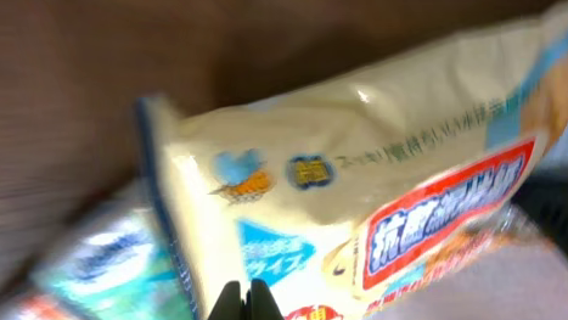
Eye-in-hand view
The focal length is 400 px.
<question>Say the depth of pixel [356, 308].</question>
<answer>~17.2 cm.</answer>
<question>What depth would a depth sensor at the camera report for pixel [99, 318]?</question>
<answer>~15.9 cm.</answer>
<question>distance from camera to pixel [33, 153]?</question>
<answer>~15.2 cm.</answer>
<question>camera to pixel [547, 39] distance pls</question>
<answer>~17.2 cm.</answer>
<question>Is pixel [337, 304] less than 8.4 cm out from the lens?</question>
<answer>No.</answer>
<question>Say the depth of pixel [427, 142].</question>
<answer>~15.7 cm.</answer>
